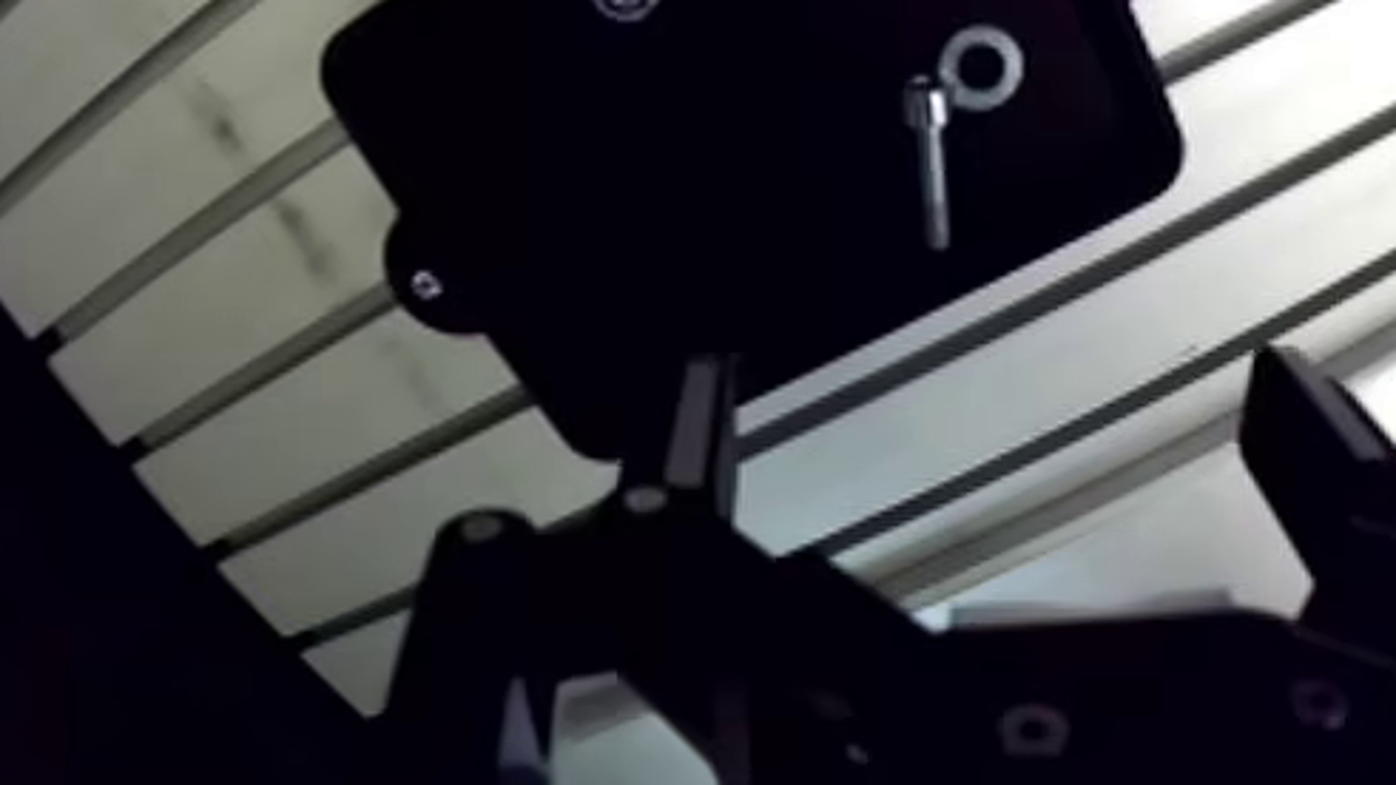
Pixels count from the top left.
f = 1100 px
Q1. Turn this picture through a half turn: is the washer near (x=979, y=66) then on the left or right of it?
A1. Left

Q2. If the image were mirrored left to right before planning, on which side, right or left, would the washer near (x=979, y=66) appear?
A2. Left

